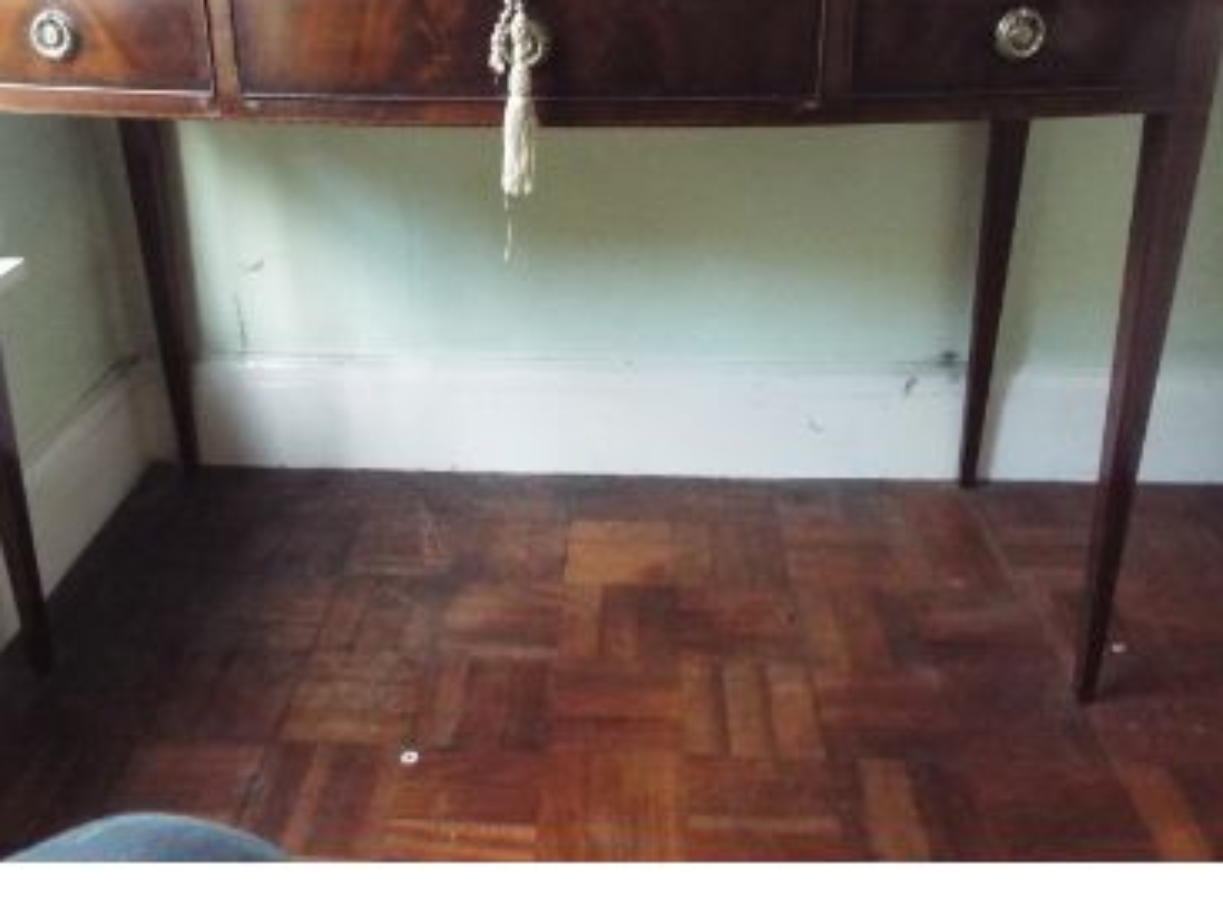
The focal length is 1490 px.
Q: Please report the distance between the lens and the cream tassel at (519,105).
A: The cream tassel at (519,105) sits about 1218 mm away.
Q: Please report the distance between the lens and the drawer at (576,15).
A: The drawer at (576,15) sits about 1224 mm away.
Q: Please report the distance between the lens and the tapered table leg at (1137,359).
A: The tapered table leg at (1137,359) sits about 1391 mm away.
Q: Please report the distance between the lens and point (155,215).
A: Point (155,215) sits about 1858 mm away.
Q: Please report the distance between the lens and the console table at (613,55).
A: The console table at (613,55) sits about 1235 mm away.
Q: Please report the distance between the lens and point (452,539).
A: Point (452,539) sits about 1832 mm away.
